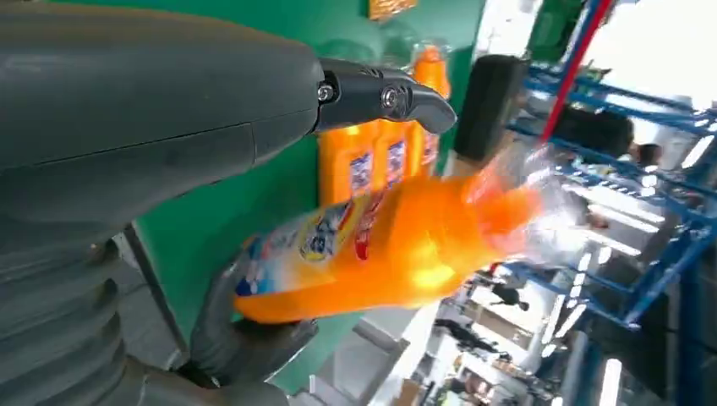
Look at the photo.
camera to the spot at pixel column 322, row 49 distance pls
around 41.1 cm

